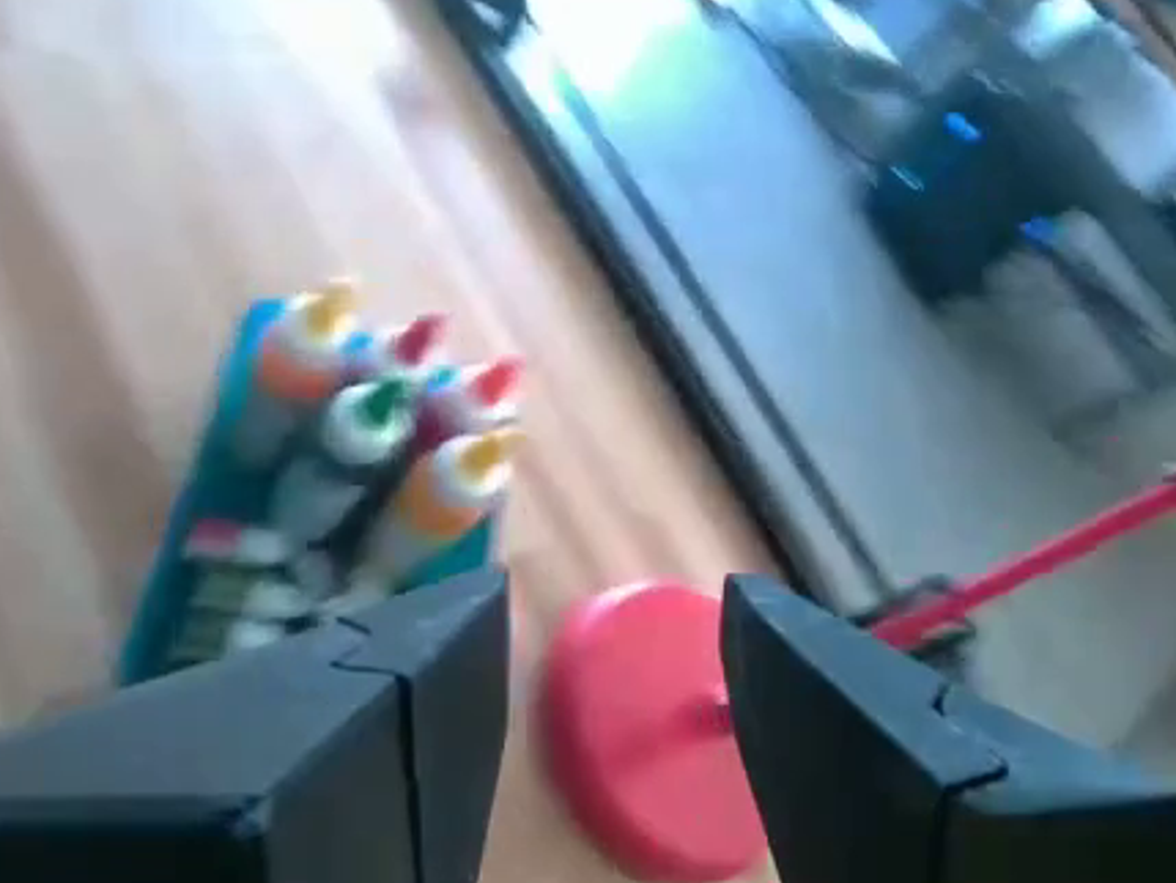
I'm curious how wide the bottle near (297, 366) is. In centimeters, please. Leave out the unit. 3.1
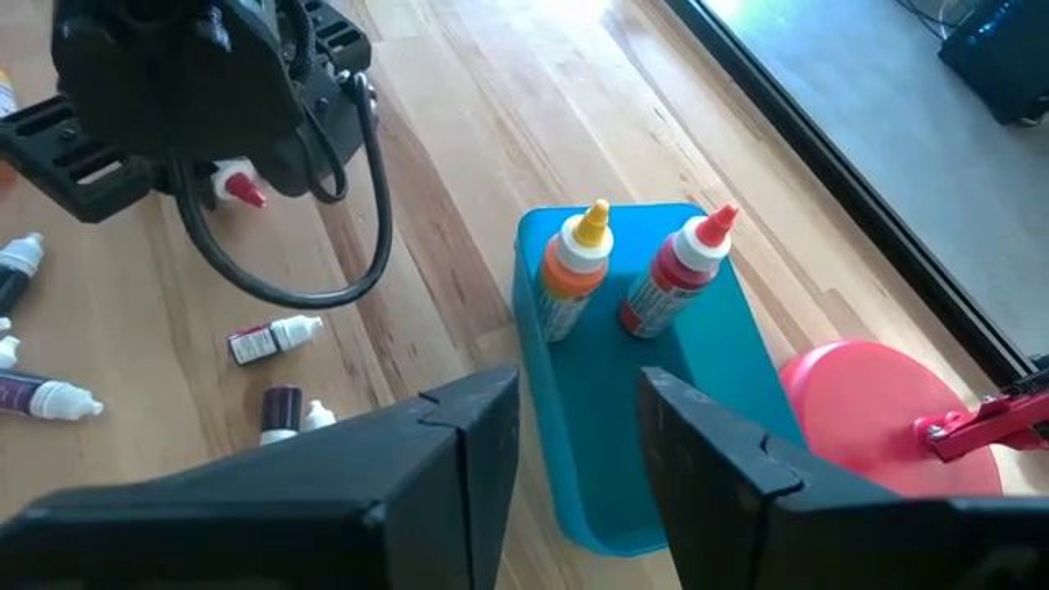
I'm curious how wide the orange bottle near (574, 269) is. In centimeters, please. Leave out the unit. 3.2
